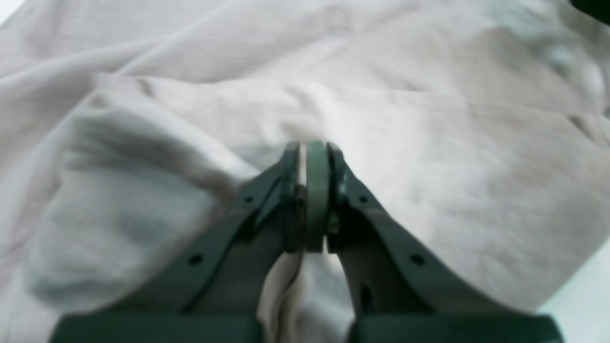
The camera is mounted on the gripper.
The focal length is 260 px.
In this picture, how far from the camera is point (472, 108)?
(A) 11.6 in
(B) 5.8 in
(B) 5.8 in
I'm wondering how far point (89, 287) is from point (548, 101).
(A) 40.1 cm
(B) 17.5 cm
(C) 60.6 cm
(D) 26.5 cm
(D) 26.5 cm
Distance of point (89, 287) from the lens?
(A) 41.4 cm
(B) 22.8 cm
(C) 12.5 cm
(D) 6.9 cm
(C) 12.5 cm
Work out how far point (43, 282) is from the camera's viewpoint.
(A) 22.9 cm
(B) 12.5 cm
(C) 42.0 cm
(B) 12.5 cm
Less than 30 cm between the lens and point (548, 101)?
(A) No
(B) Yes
(B) Yes
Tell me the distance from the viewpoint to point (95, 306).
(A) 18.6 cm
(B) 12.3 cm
(B) 12.3 cm
